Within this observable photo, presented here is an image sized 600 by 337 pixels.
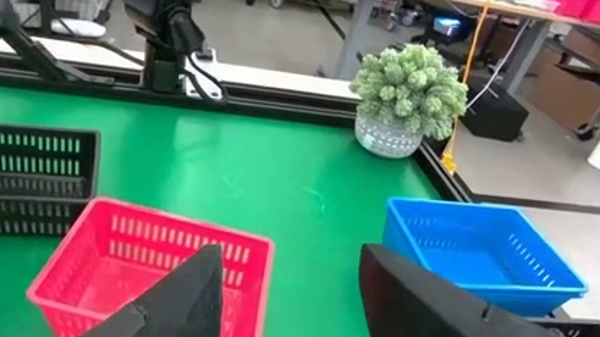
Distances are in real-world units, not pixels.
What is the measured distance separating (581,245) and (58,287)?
2.361m

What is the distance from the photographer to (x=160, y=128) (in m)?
0.575

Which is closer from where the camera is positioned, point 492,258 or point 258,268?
point 258,268

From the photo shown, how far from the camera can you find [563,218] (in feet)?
7.714

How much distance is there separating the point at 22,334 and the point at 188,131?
330 millimetres

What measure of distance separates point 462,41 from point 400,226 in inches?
142.01

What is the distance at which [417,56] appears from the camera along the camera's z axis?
0.598 m

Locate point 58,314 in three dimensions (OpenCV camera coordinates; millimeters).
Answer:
(-151, 92, 275)

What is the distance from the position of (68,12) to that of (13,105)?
2.410 meters

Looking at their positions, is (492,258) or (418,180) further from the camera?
(418,180)

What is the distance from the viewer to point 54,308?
0.269 metres

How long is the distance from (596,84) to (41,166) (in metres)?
3.562

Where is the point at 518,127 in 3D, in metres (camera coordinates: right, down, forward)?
(1.281, -0.240, 2.950)

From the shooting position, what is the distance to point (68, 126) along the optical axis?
52.8 cm

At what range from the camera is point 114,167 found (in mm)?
487

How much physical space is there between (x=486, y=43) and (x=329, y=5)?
1.552 m

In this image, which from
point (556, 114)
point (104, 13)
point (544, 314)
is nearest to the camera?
point (544, 314)

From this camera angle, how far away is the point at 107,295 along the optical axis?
1.138ft

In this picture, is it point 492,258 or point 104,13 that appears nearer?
point 492,258

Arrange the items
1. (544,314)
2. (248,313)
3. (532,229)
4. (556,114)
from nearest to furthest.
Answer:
(248,313) < (544,314) < (532,229) < (556,114)

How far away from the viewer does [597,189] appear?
272.5 cm

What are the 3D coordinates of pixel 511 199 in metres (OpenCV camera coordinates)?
(1.006, 0.152, 2.381)

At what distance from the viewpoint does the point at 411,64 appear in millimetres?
595
